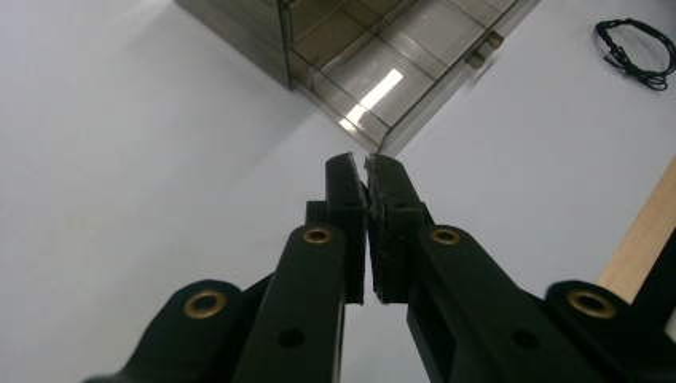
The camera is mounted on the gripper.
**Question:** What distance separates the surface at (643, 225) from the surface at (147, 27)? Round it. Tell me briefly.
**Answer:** The 3D distance between the surface at (643, 225) and the surface at (147, 27) comes to 38 centimeters.

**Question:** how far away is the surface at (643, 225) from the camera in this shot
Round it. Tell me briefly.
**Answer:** The surface at (643, 225) is at a depth of 23 centimeters.

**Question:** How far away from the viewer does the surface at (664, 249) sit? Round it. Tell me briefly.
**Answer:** The surface at (664, 249) is at a depth of 22 centimeters.

